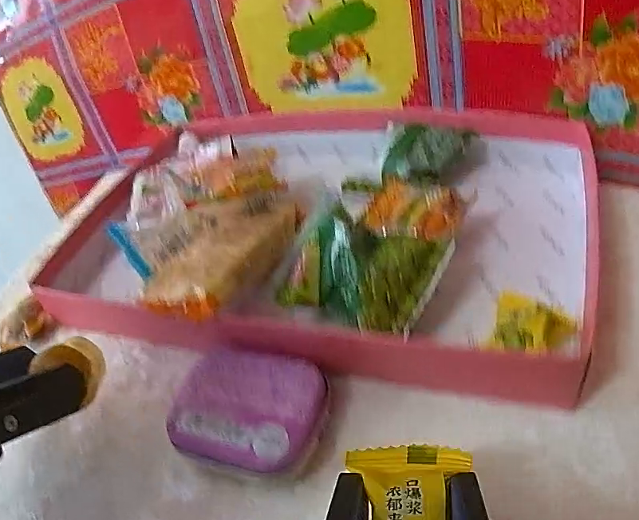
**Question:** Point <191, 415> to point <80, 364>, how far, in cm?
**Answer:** approx 5.1 cm

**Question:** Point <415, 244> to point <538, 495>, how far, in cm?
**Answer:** approx 10.6 cm

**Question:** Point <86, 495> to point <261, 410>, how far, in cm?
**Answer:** approx 9.1 cm

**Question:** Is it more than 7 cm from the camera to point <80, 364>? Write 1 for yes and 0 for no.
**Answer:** 1

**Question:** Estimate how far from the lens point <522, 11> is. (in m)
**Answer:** Its depth is about 0.220 m.

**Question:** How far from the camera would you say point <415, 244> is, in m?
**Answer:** Approximately 0.194 m.

